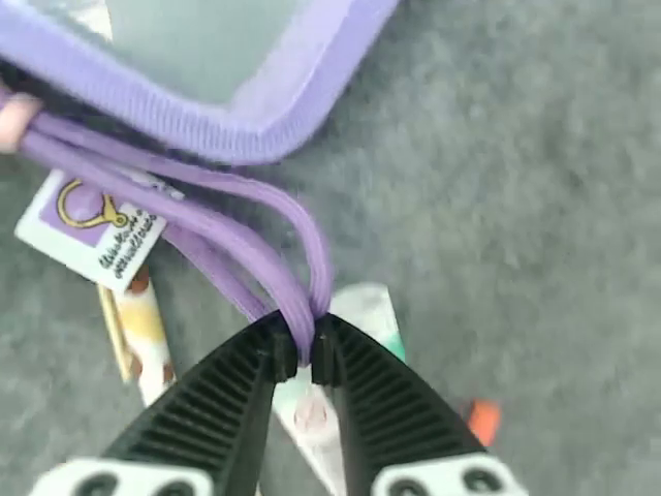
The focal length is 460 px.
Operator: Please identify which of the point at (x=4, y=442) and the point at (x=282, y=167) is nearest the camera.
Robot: the point at (x=282, y=167)
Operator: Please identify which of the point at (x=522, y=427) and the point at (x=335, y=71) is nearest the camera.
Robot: the point at (x=335, y=71)
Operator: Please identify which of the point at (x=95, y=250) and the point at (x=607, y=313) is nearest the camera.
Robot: the point at (x=95, y=250)
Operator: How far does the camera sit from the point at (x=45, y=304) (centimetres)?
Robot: about 13.7cm
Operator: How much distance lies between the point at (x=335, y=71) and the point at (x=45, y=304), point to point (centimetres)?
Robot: about 10.7cm
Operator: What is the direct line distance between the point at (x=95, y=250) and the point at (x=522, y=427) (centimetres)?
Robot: about 15.5cm
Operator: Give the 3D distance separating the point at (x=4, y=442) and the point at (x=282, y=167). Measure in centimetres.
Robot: about 13.0cm
